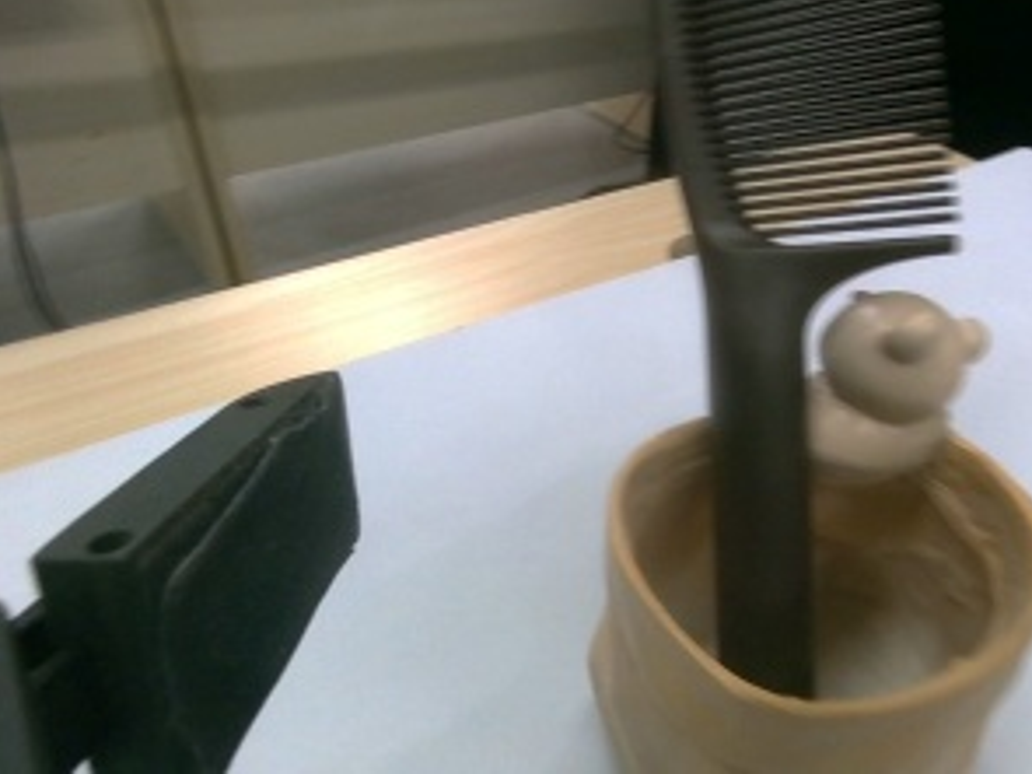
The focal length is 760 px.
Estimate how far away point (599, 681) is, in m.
0.156
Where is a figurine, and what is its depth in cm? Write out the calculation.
Pixel: (900, 348)
Edge pixels: (844, 474), (924, 299)
Apparent span = √((924 − 844)² + (474 − 299)²) = 192 px
True span ≈ 3.5 cm
Depth = focal length × true span ÷ apparent span = 760 × 3.5 ÷ 192 = 13.9 cm
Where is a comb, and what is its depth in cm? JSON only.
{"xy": [799, 15], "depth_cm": 13.2}
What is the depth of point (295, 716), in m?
0.171
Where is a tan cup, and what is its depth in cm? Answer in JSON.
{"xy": [932, 541], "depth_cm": 15.4}
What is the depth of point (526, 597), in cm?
19.9
